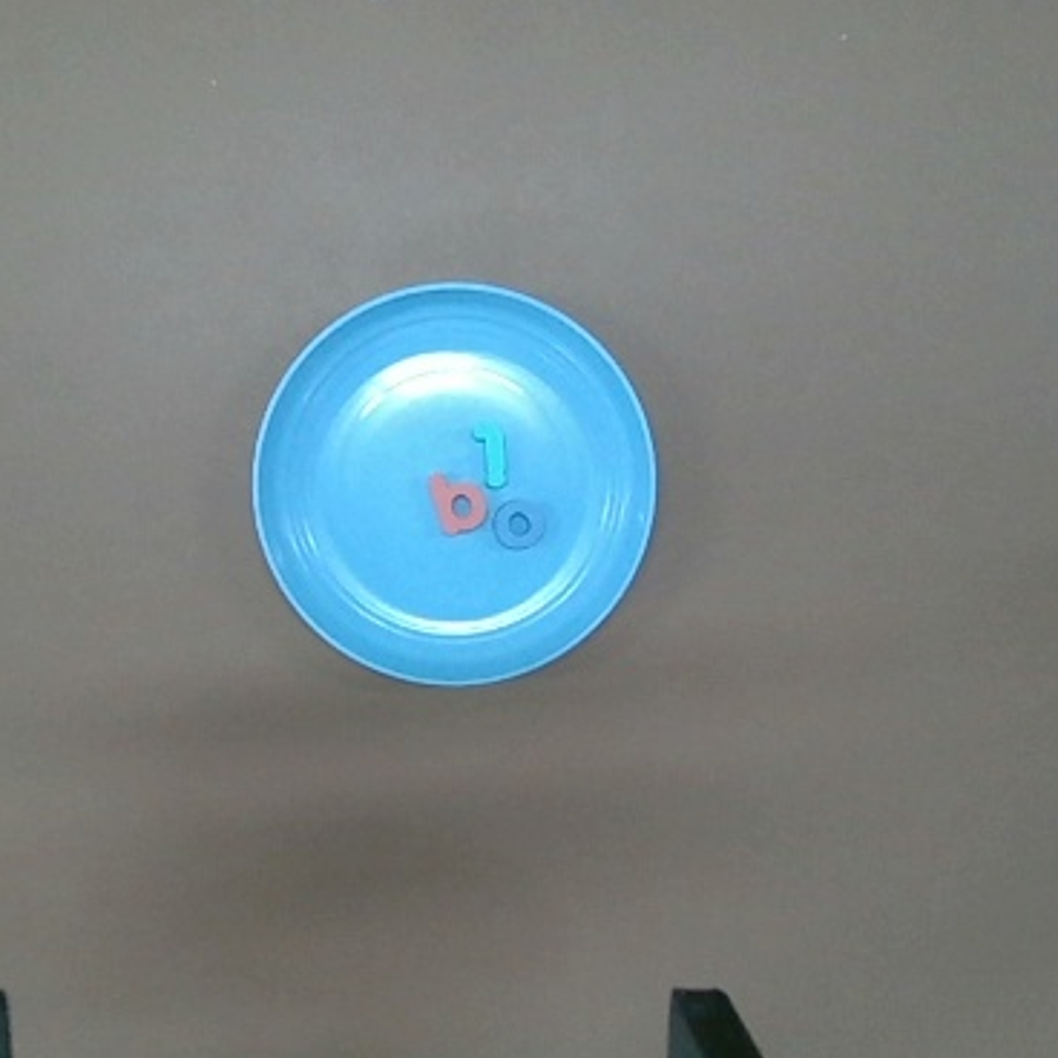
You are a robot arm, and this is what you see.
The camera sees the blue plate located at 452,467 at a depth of 56.3 cm.
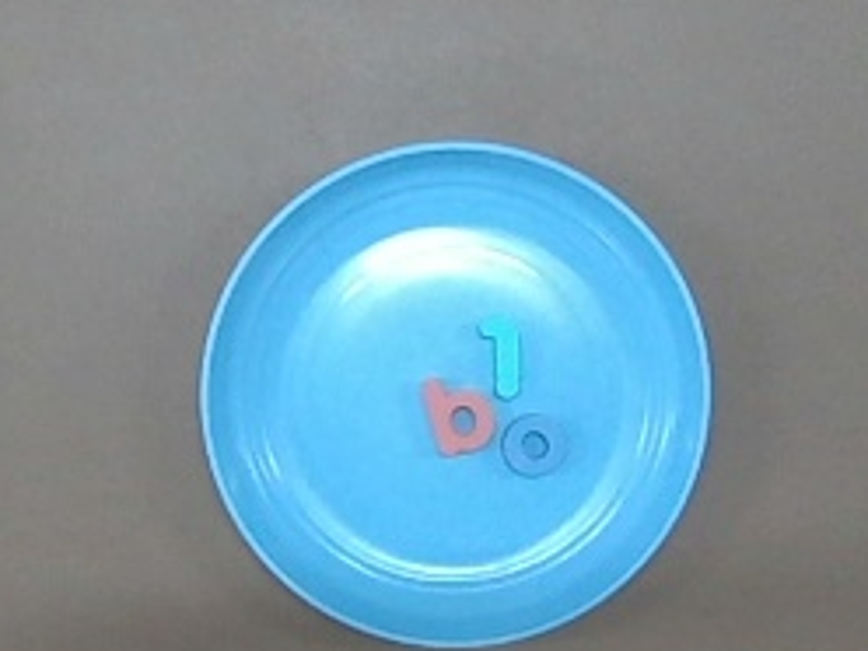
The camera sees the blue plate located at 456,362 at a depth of 54.4 cm.
